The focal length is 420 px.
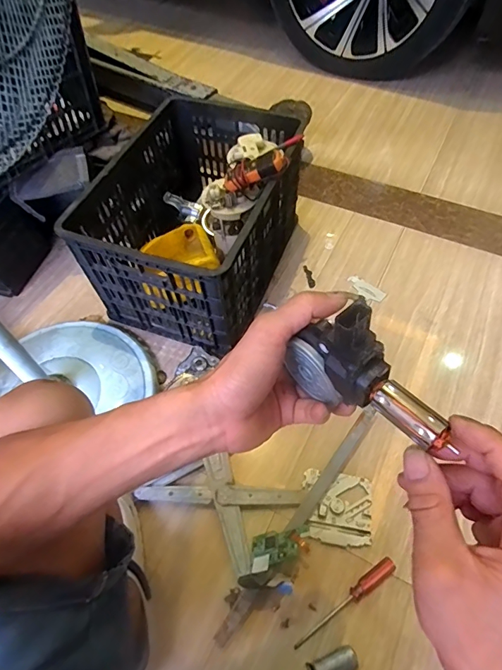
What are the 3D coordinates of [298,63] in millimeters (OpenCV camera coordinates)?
(183, -1048, 1600)

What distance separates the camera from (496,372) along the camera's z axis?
2.801 ft

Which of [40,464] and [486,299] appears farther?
[486,299]

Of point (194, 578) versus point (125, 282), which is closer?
point (194, 578)

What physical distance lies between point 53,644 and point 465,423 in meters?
0.354

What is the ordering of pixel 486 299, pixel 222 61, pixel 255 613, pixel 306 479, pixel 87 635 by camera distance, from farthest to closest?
pixel 222 61
pixel 486 299
pixel 306 479
pixel 255 613
pixel 87 635

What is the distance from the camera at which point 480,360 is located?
34.33 inches

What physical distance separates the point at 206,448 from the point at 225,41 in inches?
74.97

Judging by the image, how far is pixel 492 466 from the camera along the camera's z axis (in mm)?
221

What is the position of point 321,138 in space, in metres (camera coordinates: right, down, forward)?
(0.229, -0.634, 1.339)

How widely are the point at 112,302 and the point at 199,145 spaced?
1.524 ft

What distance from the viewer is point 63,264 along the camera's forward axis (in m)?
1.088

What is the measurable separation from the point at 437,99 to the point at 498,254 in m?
0.718

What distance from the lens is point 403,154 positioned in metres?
1.263

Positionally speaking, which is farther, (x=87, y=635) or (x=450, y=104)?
(x=450, y=104)

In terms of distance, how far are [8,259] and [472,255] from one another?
1.123m

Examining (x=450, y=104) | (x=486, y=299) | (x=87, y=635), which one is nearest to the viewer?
(x=87, y=635)

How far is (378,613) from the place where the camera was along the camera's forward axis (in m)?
0.646

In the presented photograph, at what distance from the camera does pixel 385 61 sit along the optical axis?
4.647ft

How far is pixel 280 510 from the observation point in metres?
0.728

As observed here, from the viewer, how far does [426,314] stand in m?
0.945

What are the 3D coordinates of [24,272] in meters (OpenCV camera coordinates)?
(-0.566, -0.156, 1.036)

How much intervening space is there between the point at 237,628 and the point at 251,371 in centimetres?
54.8
